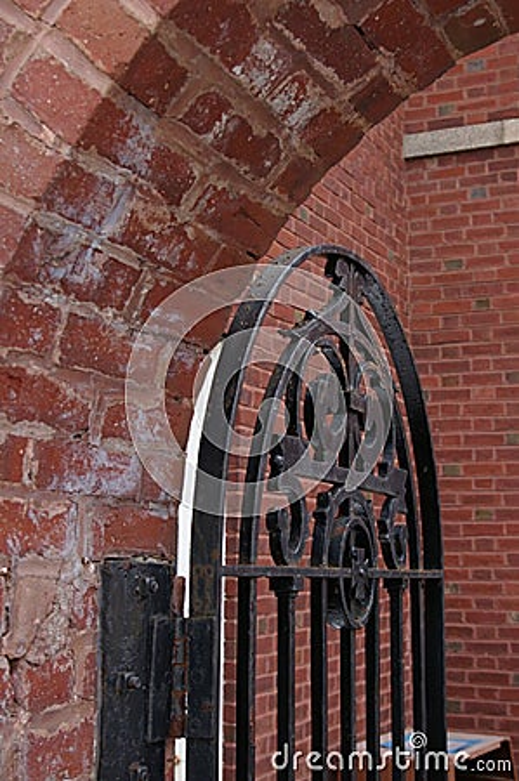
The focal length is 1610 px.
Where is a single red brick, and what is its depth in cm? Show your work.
Position in the image: (72, 268)
Edges: (18, 247), (132, 288)
Size in pixels = √((132 − 18)² + (288 − 247)²) = 121 px
True size ≈ 19.0 cm
Distance from the camera = focal length × true size ÷ size in pixels = 1610 × 19.0 ÷ 121 = 252.8 cm
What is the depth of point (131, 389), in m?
2.711
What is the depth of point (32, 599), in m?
2.478
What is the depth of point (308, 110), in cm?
270.4
